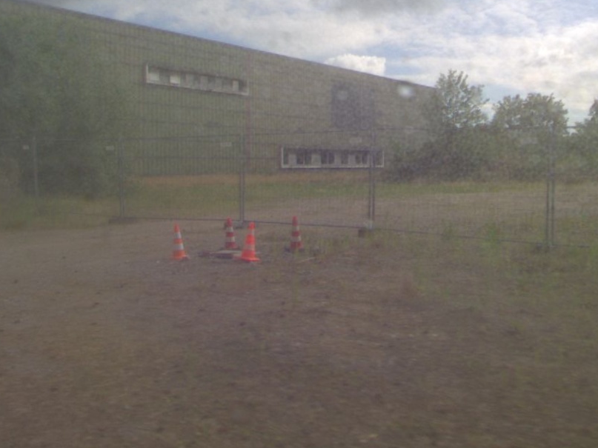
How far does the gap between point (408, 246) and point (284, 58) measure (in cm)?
5185

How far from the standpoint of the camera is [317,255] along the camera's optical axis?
10.7 meters

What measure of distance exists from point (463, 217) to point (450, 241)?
610 centimetres

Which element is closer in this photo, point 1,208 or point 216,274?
point 216,274

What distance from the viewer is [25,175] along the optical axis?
25136 mm

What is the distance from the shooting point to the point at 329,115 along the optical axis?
67772 millimetres

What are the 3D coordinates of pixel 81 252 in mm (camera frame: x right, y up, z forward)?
(-3552, -431, 12298)

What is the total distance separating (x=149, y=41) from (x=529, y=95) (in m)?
45.2

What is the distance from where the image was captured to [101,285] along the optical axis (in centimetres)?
920

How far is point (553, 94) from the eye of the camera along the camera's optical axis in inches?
2971

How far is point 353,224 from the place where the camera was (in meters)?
16.6

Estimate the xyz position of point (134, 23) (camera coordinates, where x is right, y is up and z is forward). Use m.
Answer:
(-10.84, 12.80, 48.09)

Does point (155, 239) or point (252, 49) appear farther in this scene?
point (252, 49)

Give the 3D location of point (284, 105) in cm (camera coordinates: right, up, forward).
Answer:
(-123, 979, 6190)

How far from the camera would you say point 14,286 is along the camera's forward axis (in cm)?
925

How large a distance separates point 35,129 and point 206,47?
101ft

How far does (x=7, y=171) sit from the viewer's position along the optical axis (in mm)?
20474

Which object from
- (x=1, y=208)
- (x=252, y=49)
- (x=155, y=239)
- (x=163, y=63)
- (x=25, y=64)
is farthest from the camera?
(x=252, y=49)

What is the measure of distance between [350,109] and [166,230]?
57.2 meters

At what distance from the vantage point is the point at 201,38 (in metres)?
53.3

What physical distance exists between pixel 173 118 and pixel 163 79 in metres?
2.63

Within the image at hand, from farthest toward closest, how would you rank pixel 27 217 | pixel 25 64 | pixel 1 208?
1. pixel 25 64
2. pixel 1 208
3. pixel 27 217

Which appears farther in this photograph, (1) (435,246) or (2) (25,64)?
(2) (25,64)
